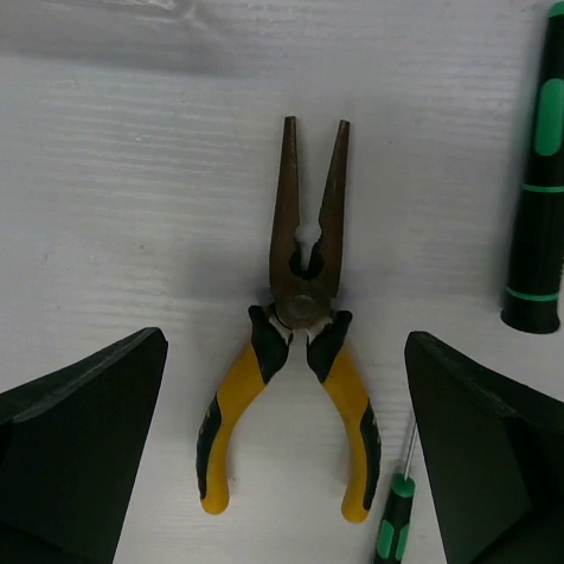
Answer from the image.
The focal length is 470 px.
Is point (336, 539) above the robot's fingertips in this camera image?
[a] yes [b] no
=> b
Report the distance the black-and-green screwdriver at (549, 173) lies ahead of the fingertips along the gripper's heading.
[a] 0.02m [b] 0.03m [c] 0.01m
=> b
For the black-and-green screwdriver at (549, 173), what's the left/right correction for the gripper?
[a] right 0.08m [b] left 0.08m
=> a
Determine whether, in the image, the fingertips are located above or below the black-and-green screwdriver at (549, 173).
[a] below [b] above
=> a
